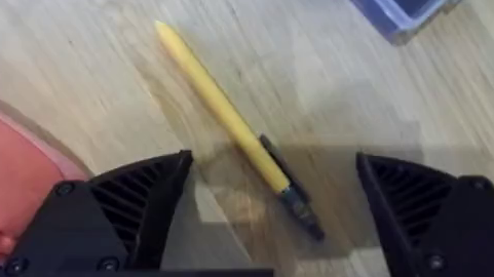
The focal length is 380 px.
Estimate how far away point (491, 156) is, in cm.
21.4
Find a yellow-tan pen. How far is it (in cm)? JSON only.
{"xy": [293, 198], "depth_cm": 20.2}
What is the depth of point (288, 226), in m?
0.209
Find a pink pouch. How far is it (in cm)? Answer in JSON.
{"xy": [1, 167], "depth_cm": 16.1}
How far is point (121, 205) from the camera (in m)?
0.165
